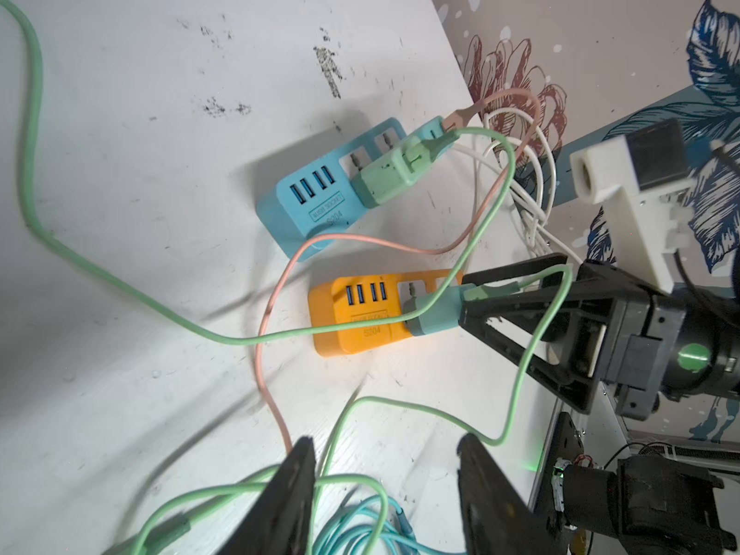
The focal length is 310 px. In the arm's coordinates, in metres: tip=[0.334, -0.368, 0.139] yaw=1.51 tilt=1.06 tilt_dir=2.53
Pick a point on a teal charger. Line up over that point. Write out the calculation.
Teal charger: pixel (434, 312)
Spot straight below the gripper: (242, 426)
Offset right in the image ≈ 0.098 m
Offset up in the image ≈ 0.067 m
Image right, in the arm's axes = (cos(yaw), sin(yaw)) = (cos(1.51), sin(1.51)) = (0.061, 0.998)
Image up, in the arm's axes = (-sin(yaw), cos(yaw)) = (-0.998, 0.061)
Move = offset right · image right + offset up · image up = 0.098 · (0.061, 0.998) + 0.067 · (-0.998, 0.061) = (-0.061, 0.102) m
Goal = tip + move = (0.334, -0.368) + (-0.061, 0.102) = (0.273, -0.266) m
Length of the move = √((-0.061)² + 0.102²) = 0.119 m
Lined up before the move (within 0.02 m)? 0.119 ≥ 0.02, so no
